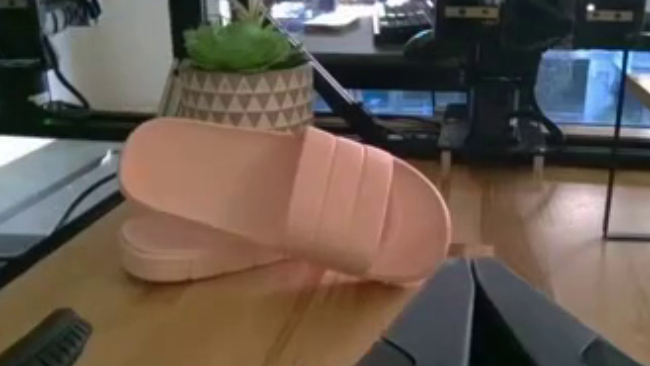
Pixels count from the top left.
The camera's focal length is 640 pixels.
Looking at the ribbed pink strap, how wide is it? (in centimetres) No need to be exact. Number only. 7
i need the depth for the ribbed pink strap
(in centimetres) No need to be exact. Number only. 46
